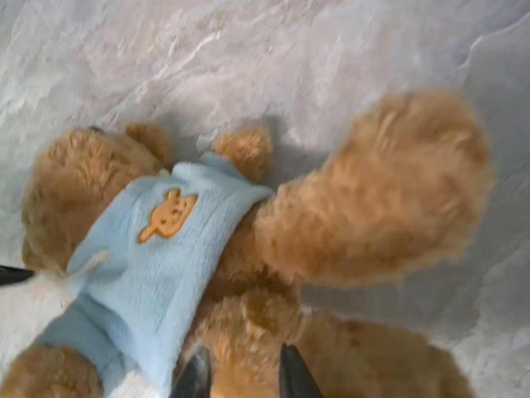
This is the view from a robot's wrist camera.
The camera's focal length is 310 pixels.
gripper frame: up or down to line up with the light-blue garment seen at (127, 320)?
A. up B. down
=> B
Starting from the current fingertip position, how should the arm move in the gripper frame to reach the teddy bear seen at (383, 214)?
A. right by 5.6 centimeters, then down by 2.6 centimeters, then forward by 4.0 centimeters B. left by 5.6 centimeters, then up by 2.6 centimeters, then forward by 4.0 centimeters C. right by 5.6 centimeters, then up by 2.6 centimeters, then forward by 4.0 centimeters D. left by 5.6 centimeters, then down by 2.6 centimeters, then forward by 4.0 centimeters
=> C
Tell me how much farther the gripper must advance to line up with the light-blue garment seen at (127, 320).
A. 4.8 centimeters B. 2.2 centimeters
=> A
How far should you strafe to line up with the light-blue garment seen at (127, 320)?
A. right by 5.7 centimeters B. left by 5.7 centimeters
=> B
